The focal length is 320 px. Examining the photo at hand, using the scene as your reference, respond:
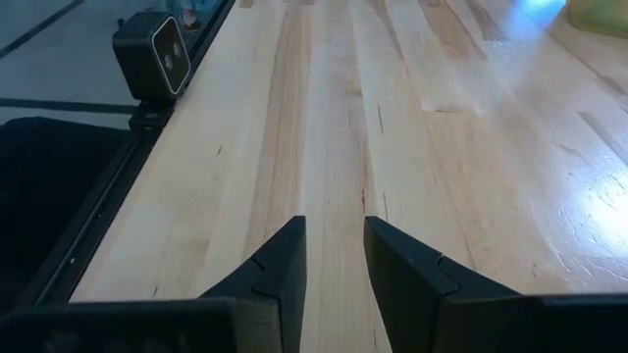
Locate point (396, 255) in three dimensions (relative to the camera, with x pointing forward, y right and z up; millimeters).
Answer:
(78, 20, -19)

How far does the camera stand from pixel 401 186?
19.1 centimetres

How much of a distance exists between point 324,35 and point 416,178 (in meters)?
0.205

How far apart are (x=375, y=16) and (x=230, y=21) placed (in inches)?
6.55

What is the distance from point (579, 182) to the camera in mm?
202

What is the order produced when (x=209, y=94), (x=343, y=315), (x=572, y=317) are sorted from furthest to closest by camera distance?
(x=209, y=94) → (x=343, y=315) → (x=572, y=317)

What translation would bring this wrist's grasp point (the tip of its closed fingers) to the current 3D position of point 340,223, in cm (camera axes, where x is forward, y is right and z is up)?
(6.2, 0.4, -0.6)

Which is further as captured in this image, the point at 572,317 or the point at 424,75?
the point at 424,75

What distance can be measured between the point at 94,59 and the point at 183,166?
1874 mm

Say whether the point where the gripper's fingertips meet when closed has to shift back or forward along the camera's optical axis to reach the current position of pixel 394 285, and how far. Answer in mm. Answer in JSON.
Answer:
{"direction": "back", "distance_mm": 29}

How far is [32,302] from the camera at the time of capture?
133 millimetres

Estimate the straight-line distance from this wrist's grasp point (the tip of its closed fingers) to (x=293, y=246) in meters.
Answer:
0.034

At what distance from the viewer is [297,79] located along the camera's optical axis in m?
0.266

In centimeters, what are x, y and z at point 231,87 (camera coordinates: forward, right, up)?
(25.3, -6.6, 7.1)

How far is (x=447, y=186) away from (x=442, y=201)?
1.4 cm

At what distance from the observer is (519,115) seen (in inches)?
9.85

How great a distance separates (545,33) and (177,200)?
1.410ft

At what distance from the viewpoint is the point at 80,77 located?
1495 mm

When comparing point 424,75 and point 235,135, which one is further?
point 424,75

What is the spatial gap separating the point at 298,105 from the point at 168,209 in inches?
4.78

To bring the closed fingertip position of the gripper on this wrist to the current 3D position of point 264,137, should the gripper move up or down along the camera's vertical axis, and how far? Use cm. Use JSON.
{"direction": "up", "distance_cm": 4.5}

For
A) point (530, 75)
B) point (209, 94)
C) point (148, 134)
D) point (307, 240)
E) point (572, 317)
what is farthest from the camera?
point (530, 75)

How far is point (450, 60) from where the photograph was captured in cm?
30.7

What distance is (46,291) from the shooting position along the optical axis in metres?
0.137

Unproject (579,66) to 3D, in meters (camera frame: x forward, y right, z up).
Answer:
(0.313, 0.263, 0.110)

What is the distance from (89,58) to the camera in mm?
1622

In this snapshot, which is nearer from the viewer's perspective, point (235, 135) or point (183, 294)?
point (183, 294)
